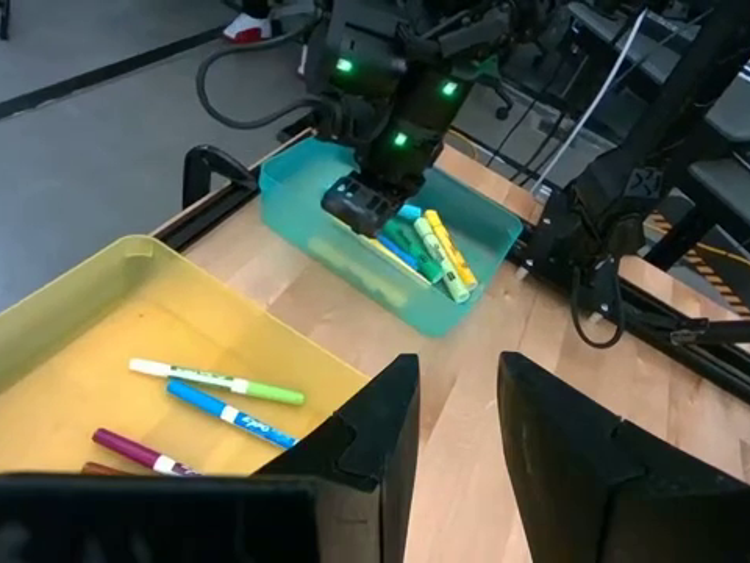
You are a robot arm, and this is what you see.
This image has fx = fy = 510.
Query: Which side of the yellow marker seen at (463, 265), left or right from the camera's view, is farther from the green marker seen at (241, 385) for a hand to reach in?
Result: right
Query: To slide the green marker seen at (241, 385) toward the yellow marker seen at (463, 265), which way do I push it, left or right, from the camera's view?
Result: right
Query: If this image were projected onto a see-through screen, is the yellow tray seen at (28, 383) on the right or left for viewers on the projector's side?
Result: left
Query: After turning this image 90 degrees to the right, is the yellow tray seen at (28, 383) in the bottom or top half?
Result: top
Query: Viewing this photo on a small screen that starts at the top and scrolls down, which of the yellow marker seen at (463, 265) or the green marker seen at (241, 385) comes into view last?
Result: the green marker
